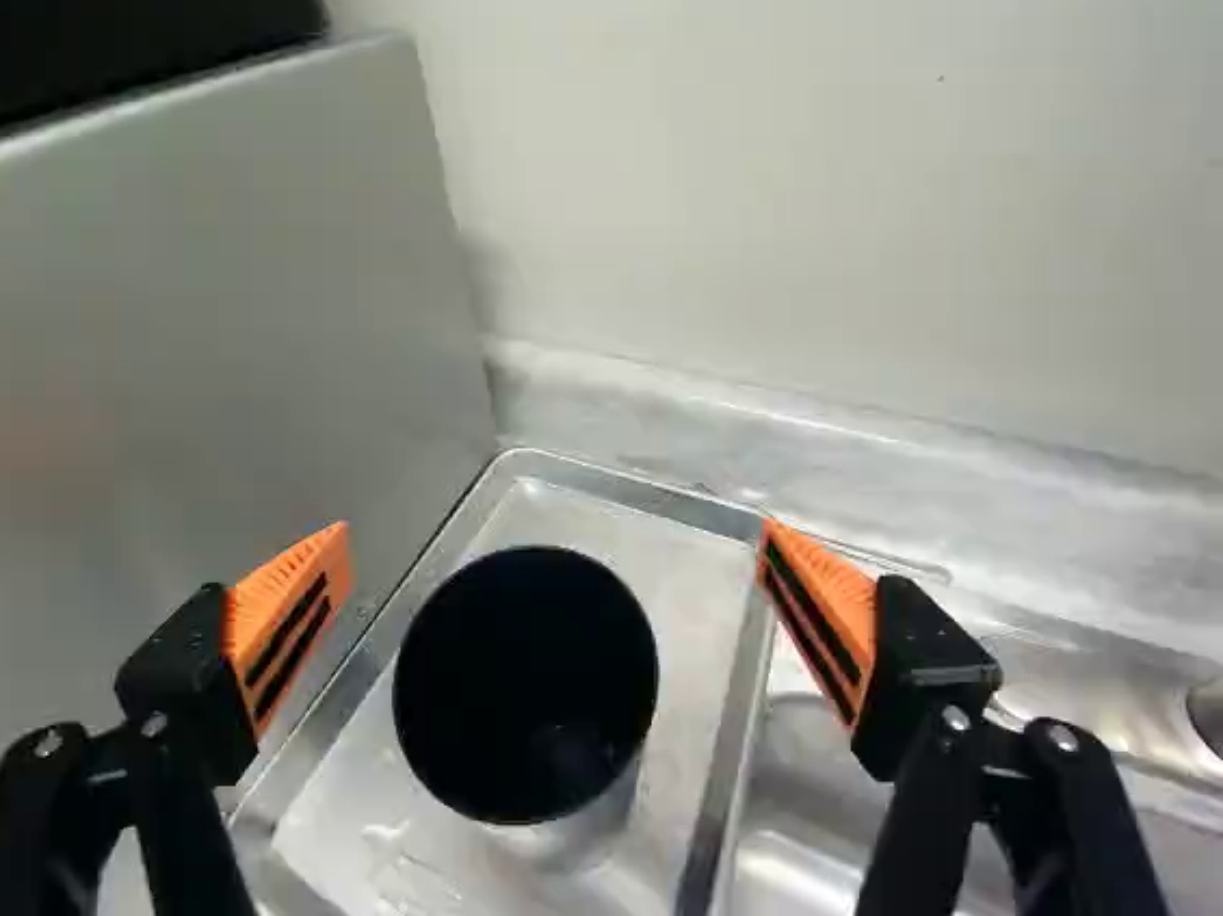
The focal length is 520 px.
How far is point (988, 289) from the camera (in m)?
0.279
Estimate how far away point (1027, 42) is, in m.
0.213
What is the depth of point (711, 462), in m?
0.403
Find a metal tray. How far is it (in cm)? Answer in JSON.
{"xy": [340, 830], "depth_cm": 27.7}
